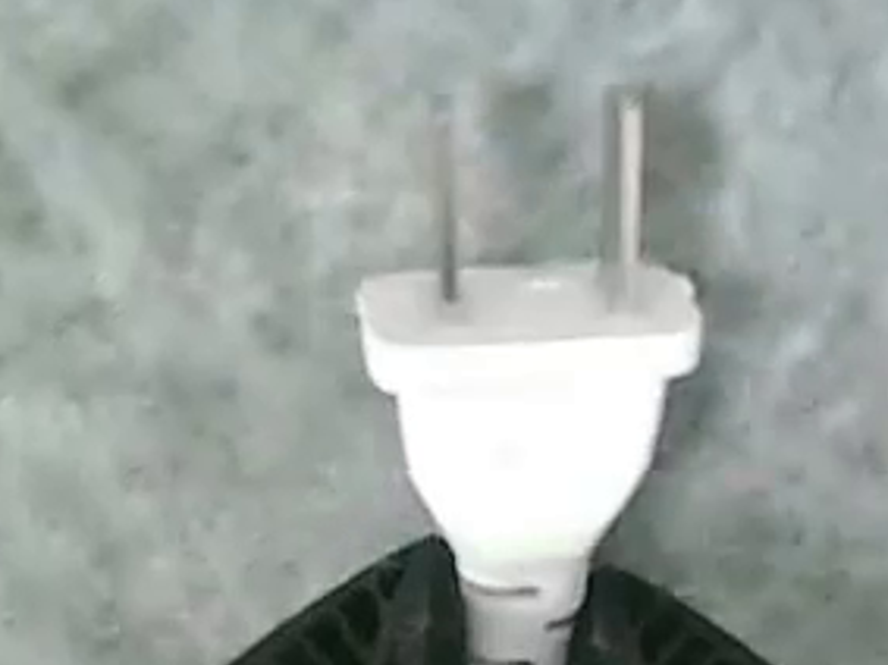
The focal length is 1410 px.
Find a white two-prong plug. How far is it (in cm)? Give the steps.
Pixel: (528, 371)
Edge pixels: (406, 455), (669, 381)
Apparent size = sqrt((669 - 406)**2 + (455 - 381)**2) = 273 px
Real size ~ 2.0 cm
Distance from the camera = focal length * real size / apparent size = 1410 * 2.0 / 273 = 10.3 cm
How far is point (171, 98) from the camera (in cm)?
10.5
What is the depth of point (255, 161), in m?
0.11
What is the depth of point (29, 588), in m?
0.12
